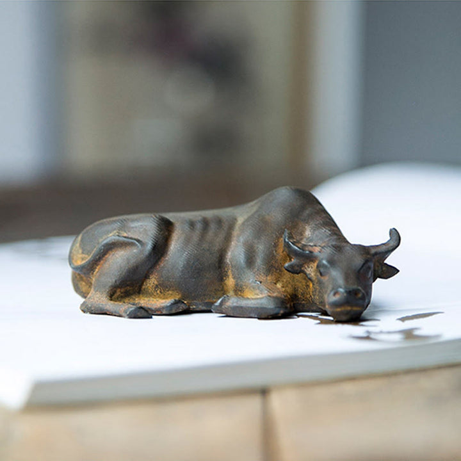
### depth from camera for the bull statue near column 228, row 261
Give it in mm. Just the number.
459

